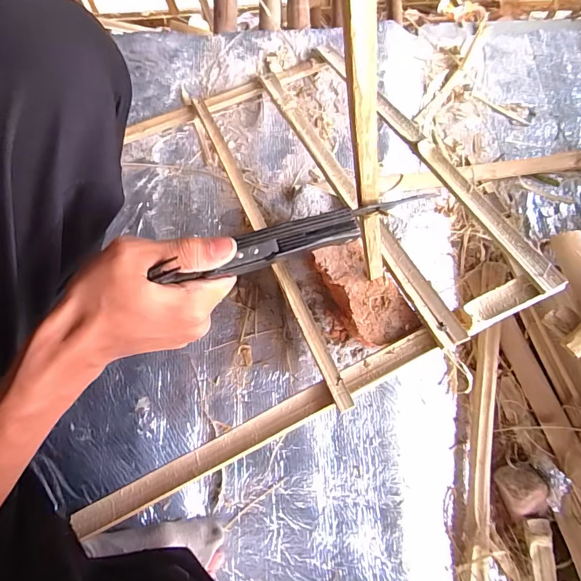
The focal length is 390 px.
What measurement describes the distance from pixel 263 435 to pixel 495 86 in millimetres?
675

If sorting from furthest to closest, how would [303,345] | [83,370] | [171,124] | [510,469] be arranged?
[171,124], [510,469], [303,345], [83,370]

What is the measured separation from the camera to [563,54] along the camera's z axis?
2.192 ft

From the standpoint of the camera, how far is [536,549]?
460 mm

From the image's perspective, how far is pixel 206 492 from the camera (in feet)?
1.582

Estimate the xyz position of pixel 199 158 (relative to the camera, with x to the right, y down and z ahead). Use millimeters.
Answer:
(-141, -204, 601)

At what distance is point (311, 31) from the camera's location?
658 mm

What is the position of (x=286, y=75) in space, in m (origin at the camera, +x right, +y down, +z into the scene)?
(-0.007, -0.345, 0.623)

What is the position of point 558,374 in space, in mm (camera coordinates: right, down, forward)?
(348, 110, 504)

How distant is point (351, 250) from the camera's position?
16.16 inches

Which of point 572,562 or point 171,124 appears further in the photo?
point 171,124

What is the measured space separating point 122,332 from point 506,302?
33.9 centimetres

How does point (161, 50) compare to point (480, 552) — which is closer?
point (480, 552)

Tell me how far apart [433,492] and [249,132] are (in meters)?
0.566

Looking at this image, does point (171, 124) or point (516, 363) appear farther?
point (171, 124)

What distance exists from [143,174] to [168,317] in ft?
1.337

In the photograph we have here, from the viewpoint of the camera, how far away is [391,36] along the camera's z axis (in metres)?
0.648

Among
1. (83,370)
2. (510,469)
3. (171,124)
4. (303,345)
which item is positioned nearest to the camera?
(83,370)

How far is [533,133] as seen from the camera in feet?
2.076

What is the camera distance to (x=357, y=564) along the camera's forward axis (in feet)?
1.475

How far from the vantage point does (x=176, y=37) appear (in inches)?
25.79

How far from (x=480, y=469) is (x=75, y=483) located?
19.38 inches

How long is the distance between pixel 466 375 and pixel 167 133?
0.562 m
